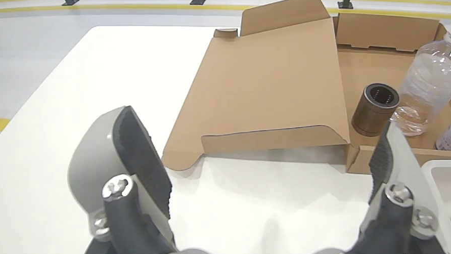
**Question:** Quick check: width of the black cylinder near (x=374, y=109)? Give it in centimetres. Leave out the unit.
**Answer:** 4.7

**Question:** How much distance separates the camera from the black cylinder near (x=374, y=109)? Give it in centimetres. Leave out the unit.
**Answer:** 33.6

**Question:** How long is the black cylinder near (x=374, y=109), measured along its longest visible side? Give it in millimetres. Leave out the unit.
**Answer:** 83

